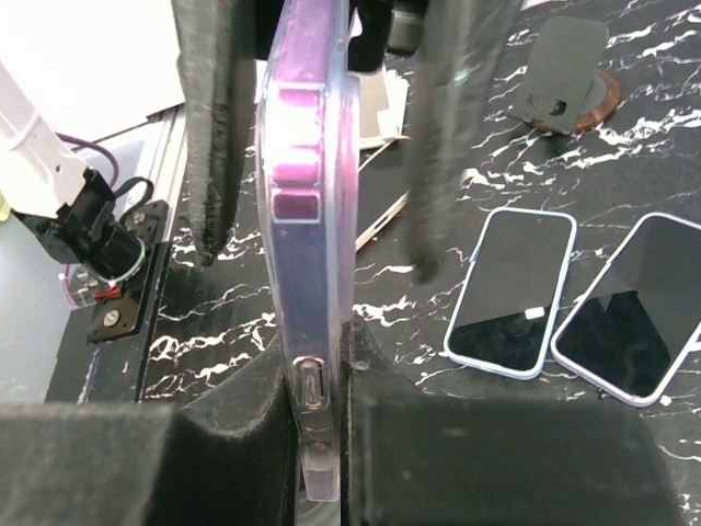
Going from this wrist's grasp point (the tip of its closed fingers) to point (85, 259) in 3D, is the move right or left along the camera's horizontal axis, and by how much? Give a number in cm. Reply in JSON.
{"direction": "left", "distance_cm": 28.0}

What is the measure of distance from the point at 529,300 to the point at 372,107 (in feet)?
0.903

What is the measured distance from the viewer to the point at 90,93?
28.93 inches

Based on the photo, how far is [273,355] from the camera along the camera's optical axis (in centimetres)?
10.4

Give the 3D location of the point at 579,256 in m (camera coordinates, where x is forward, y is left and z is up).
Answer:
(0.393, -0.191, 0.005)

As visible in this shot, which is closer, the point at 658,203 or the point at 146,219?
the point at 658,203

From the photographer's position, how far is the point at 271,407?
0.078 metres

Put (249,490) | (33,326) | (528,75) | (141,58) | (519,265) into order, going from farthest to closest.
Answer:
(141,58) → (33,326) → (528,75) → (519,265) → (249,490)

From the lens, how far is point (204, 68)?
0.277 ft

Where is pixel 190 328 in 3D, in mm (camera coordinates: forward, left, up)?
(499, 169, -69)

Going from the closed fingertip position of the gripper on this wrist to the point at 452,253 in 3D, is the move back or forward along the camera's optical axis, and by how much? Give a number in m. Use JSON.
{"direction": "forward", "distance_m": 0.288}

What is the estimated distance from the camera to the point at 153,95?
2.430 ft

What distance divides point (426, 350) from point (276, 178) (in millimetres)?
352

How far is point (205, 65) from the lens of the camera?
0.084 metres

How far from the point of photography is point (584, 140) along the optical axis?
457 mm

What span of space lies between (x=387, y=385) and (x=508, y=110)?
493 millimetres

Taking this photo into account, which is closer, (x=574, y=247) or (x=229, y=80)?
(x=229, y=80)

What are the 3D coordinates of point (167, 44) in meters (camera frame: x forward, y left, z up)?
(0.673, 0.260, 0.310)

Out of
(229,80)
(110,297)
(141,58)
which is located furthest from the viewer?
(141,58)

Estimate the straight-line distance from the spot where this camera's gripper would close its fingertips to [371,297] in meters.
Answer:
0.294

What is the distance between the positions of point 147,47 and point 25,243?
343 millimetres

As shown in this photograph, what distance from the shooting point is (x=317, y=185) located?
0.202ft

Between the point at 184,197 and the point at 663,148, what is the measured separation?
54.1 centimetres

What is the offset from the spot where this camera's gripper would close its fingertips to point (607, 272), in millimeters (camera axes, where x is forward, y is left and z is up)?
(217, -207, 12)

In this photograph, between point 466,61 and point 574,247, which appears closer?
point 466,61

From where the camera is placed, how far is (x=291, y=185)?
61 mm

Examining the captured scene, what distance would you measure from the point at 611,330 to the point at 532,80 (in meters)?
0.264
